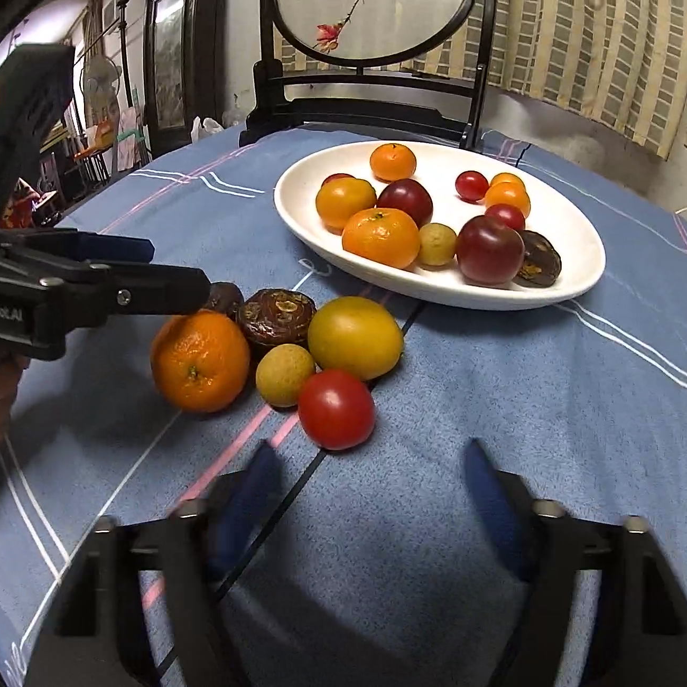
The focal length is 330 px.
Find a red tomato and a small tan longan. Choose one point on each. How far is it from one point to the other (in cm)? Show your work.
Red tomato: at (335, 410), depth ≈ 11.5 cm
Small tan longan: at (285, 374), depth ≈ 12.8 cm
Offset in the image plane ≈ 2.5 cm
Depth offset = 12.8 - 11.5 = 1.3 cm
Distance = √(offset in the image plane² + depth offset²) = √(2.5² + 1.3²) = 2.8 cm
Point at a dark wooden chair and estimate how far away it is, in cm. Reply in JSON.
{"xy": [369, 111], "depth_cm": 36.7}
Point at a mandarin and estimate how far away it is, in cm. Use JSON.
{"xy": [201, 360], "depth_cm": 11.3}
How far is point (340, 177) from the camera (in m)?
0.221
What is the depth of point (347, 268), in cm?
16.7
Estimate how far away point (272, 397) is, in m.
0.129
